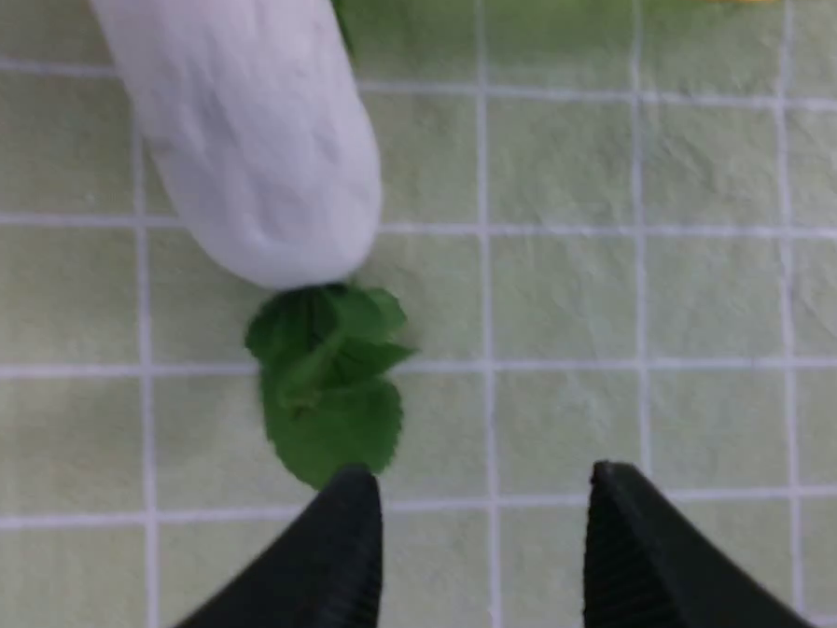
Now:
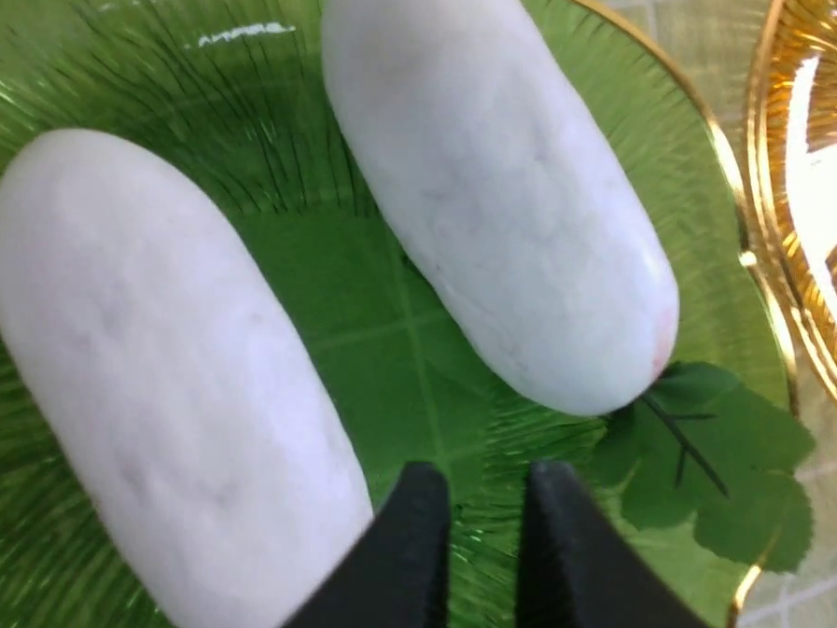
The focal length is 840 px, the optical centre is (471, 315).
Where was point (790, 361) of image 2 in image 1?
out of view
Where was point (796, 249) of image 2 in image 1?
out of view
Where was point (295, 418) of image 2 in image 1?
out of view
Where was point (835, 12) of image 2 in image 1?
out of view
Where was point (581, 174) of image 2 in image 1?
out of view
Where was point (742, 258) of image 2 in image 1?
out of view
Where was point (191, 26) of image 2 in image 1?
out of view
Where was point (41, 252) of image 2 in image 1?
out of view
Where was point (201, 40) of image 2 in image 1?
out of view
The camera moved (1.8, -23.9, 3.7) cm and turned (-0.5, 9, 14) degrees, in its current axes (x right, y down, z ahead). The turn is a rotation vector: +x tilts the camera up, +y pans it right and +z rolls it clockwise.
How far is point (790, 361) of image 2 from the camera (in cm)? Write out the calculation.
Match in image 1: out of view, so can't triangulate
Depth ≈ 22.7 cm
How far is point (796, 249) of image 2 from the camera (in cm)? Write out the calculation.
Match in image 1: out of view, so can't triangulate
Depth ≈ 24.3 cm
